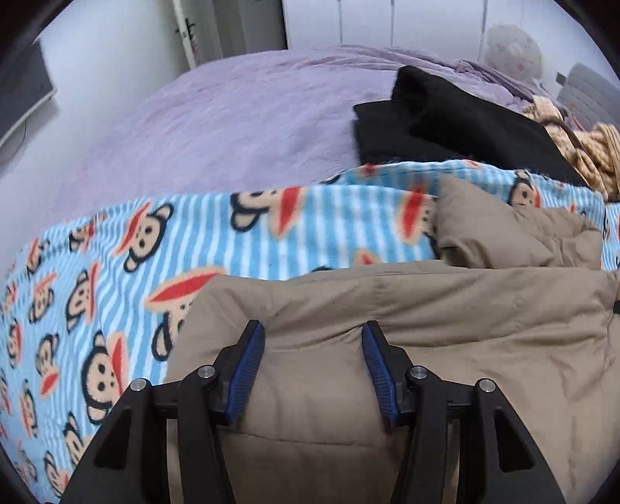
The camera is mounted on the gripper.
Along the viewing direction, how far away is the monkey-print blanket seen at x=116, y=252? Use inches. 7.9in
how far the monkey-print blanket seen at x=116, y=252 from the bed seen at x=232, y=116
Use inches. 12.6in
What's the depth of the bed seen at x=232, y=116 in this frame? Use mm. 367mm
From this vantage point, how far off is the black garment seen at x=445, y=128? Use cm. 20.0cm
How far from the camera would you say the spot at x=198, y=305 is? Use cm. 14.1cm
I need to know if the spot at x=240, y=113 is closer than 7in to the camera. no
